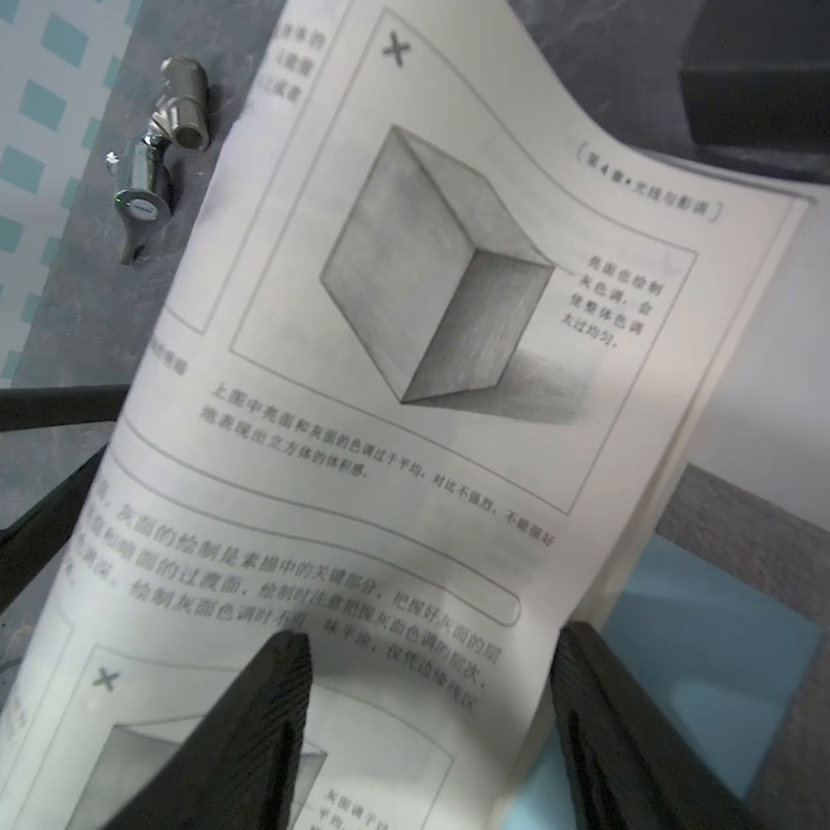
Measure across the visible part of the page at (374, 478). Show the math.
True size ≈ 10.2 cm
Edges: (138, 372), (595, 577)
Size in pixels = √((595 − 138)² + (577 − 372)²) = 501 px
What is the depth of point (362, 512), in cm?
10.1
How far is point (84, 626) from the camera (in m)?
0.087
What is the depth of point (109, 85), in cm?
47.4
